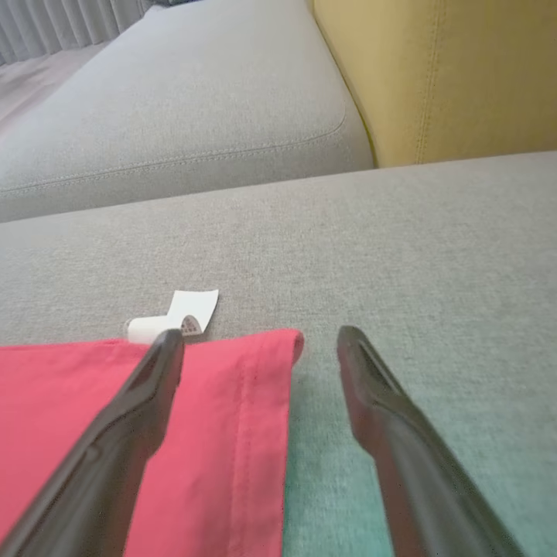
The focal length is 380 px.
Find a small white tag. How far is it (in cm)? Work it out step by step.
Location: (193, 304)
Edges: (128, 323), (214, 308)
Size in pixels = √((214 - 128)² + (323 - 308)²) = 87 px
True size ≈ 4.2 cm
Distance from the camera = focal length × true size / size in pixels = 380 × 4.2 / 87 = 18.3 cm
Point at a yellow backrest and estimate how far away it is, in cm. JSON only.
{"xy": [486, 78], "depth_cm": 32.9}
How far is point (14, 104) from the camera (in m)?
2.15
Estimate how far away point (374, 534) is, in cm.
11.9
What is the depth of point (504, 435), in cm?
13.3
